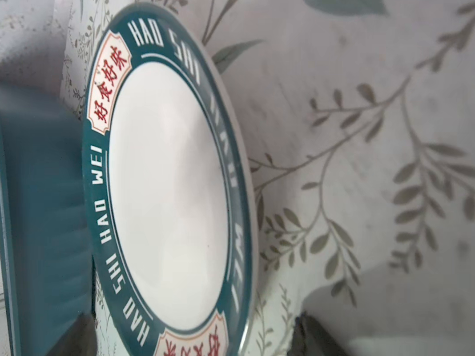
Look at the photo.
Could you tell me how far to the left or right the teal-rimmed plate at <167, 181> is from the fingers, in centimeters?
left: 1.5 centimeters
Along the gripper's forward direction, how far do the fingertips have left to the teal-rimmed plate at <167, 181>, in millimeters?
76 millimeters
